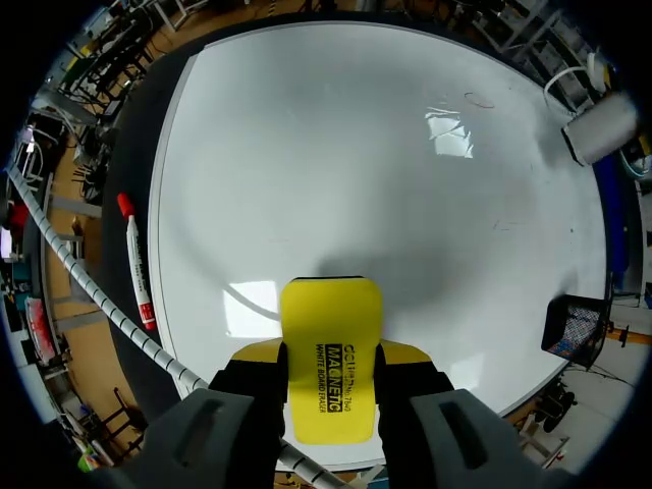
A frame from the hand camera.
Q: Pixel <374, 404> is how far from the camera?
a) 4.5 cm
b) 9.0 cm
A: b)
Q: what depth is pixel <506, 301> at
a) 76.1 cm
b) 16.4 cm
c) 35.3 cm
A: b)
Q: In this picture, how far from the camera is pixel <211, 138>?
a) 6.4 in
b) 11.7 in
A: a)
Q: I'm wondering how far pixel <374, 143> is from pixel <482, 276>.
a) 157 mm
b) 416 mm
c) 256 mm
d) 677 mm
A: a)
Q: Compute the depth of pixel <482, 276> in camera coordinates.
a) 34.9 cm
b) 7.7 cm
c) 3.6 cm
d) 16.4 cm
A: d)
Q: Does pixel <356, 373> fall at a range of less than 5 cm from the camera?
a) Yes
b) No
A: b)
